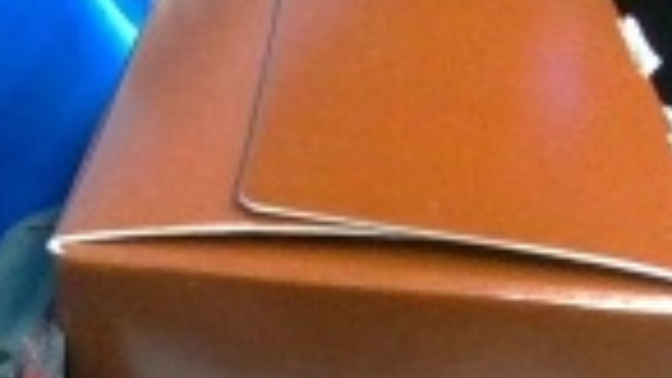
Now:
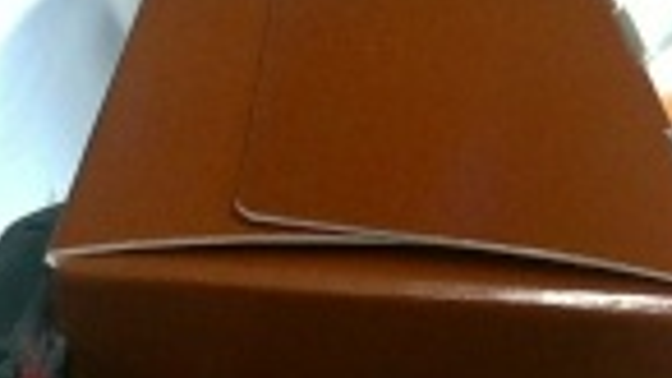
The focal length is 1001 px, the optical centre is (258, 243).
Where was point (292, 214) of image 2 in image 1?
moved
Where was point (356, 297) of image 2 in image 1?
moved
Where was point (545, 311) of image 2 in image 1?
moved
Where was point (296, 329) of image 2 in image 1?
moved
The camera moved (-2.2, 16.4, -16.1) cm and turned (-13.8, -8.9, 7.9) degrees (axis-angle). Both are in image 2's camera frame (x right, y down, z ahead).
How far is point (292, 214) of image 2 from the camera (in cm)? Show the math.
In image 1: it moved, so can't triangulate
Depth by eye ~ 7.8 cm
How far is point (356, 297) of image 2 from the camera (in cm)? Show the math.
In image 1: it moved, so can't triangulate
Depth by eye ~ 7.5 cm
